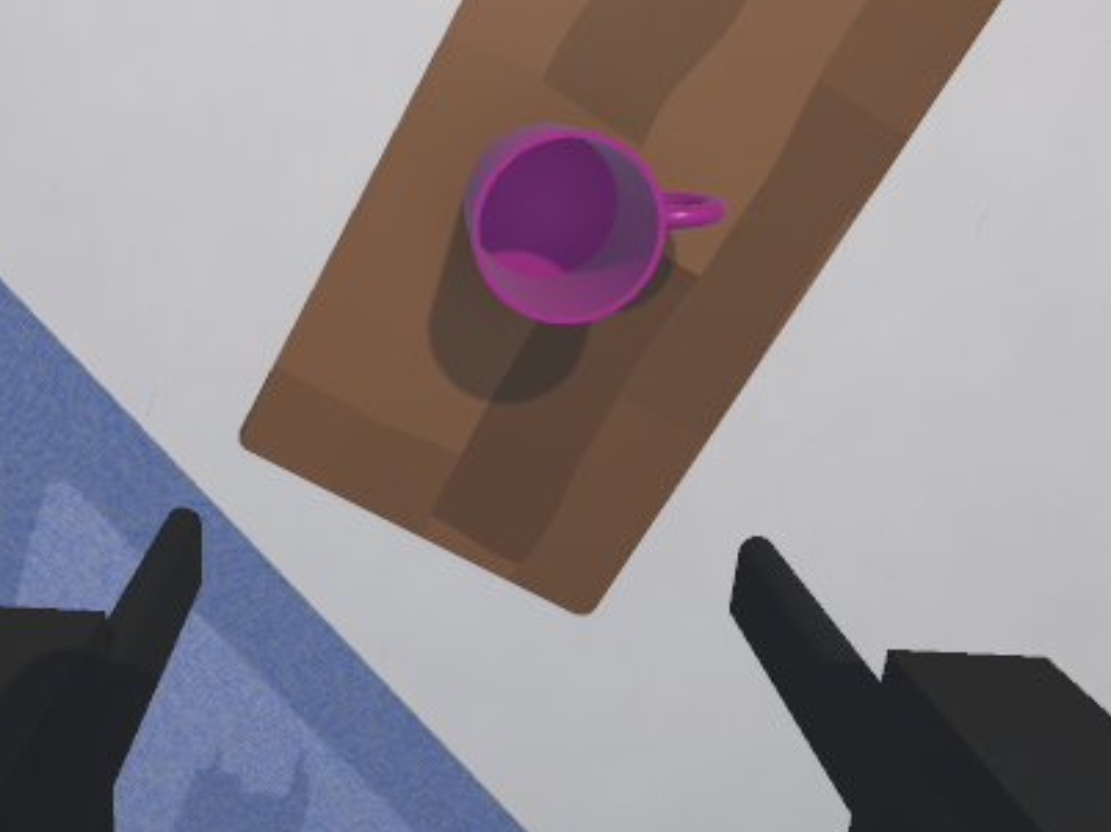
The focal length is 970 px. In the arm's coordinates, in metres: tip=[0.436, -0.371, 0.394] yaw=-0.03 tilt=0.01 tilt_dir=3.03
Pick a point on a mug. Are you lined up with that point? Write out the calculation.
Mug: pixel (570, 222)
Spot straight below the gripper: (440, 208)
Gap right in the picture ≈ 0.068 m
Gap up in the picture ≈ -0.003 m
Picture right, in the arm's axes = (cos(yaw), sin(yaw)) = (cos(-0.03), sin(-0.03)) = (1.000, -0.030)
Picture up, in the arm's axes = (-sin(yaw), cos(yaw)) = (0.030, 1.000)
Move = gap right · picture right + gap up · picture up = 0.068 · (1.000, -0.030) + (-0.003) · (0.030, 1.000) = (0.068, -0.005) m
Target = tip + move = (0.436, -0.371) + (0.068, -0.005) = (0.504, -0.376) m
Distance to move = √(0.068² + (-0.005)²) = 0.068 m
Lined up (within 0.02 m)? 0.068 ≥ 0.02, so no
